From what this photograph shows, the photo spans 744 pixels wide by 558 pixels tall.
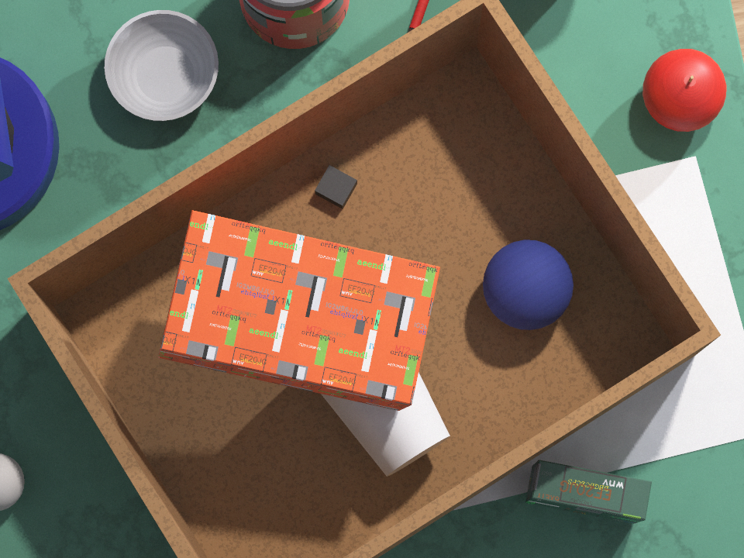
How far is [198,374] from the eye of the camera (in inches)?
60.89

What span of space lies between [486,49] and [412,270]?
0.224 m

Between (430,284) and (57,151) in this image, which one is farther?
(57,151)

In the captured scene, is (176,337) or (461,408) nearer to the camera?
(176,337)

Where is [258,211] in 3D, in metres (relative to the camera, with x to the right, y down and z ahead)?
(-0.086, -0.052, 1.566)

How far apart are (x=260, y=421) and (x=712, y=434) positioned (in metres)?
0.339

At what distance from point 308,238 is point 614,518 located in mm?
319

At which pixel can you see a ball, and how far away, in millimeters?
(528,284), 1489 millimeters

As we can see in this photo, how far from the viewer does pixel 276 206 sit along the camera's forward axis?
1.566m

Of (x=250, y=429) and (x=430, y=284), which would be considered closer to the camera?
(x=430, y=284)

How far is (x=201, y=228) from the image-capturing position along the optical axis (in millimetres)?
1405

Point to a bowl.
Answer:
(161, 65)

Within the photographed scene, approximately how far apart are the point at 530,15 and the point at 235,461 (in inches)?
16.22

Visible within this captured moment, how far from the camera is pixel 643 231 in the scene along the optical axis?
4.734 ft

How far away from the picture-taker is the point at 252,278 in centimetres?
140.5

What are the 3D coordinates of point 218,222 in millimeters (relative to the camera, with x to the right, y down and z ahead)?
(-105, -39, 1407)

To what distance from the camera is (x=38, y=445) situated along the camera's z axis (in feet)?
5.061

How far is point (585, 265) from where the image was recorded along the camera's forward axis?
1558 mm

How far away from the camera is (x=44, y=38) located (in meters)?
1.592
